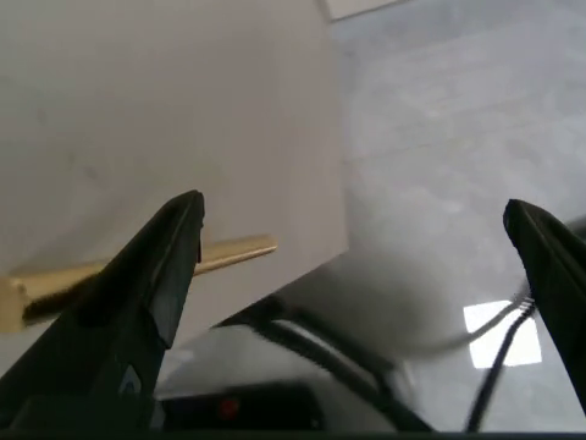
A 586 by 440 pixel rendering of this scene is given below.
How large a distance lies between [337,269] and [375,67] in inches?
15.73

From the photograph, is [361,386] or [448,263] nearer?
[361,386]

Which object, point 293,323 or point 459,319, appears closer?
point 293,323

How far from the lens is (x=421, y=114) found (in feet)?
2.41

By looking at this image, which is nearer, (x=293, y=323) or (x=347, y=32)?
(x=293, y=323)

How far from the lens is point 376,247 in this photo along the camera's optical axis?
0.77 meters

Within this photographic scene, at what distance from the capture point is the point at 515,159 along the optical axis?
0.69 m

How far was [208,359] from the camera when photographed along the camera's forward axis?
59.8cm

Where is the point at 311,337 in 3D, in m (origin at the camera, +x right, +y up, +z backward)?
(0.027, -0.165, -0.562)

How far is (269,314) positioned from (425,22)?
600mm

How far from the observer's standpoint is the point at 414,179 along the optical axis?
2.440 feet

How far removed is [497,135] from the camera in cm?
69.8

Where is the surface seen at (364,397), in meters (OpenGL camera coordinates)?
(0.098, -0.244, -0.541)

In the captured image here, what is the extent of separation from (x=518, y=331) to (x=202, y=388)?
563 mm

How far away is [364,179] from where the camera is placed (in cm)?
77.1

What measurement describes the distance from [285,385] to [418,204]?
0.40 meters

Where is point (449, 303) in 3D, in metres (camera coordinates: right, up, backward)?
(0.300, -0.160, -0.740)

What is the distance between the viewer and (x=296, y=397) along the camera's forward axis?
1.850ft

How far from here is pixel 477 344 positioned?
2.399ft

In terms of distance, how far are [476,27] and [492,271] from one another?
1.482 feet

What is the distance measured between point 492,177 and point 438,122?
0.465 feet
